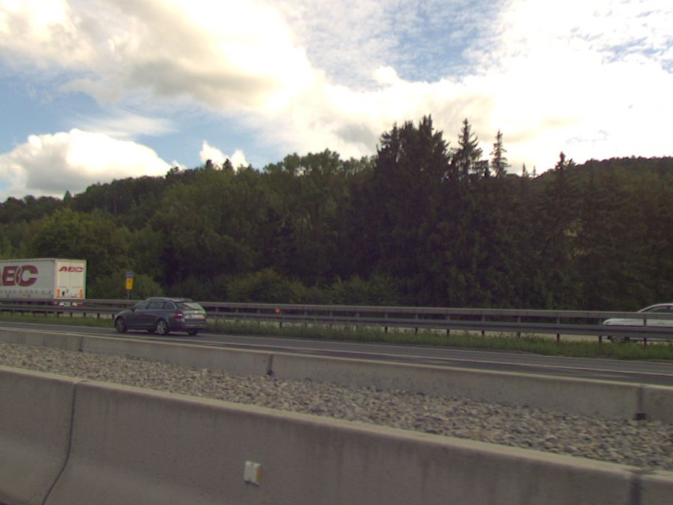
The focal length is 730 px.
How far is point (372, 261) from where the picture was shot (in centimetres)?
7883

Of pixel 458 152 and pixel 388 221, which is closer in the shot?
pixel 458 152

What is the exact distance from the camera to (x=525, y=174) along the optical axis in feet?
237

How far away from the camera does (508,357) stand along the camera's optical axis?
20.6 meters

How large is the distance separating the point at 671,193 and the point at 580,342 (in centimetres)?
5896

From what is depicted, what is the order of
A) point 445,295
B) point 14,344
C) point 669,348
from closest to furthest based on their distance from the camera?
1. point 14,344
2. point 669,348
3. point 445,295

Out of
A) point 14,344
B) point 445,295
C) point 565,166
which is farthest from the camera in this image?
point 565,166

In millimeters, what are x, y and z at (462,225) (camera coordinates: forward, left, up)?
(67310, -11657, 2473)

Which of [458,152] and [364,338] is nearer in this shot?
[364,338]

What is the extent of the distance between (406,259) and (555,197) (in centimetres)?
1604

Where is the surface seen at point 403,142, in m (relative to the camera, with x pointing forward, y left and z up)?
(78.40, -7.18, 11.45)

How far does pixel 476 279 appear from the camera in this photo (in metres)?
67.2

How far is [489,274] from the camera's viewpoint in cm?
6688

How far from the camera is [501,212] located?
71.2m

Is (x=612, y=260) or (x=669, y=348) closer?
(x=669, y=348)

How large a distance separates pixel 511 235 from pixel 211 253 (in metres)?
31.5

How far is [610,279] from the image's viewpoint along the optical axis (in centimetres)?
7152

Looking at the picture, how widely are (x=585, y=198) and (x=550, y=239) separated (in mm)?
5377

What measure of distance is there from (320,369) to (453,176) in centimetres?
5653

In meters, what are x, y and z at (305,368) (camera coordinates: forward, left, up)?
(15.44, 0.66, -2.39)

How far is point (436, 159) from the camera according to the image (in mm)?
70609

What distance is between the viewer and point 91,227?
75.2 m

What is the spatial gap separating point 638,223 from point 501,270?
635 inches
